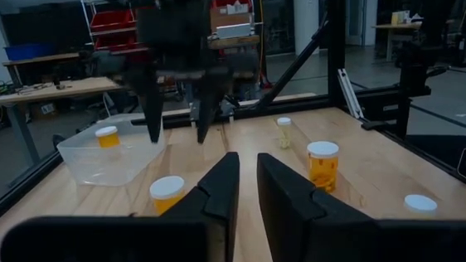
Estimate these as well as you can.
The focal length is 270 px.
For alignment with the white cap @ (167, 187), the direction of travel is left.
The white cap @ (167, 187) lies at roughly 34.7 cm from the camera.
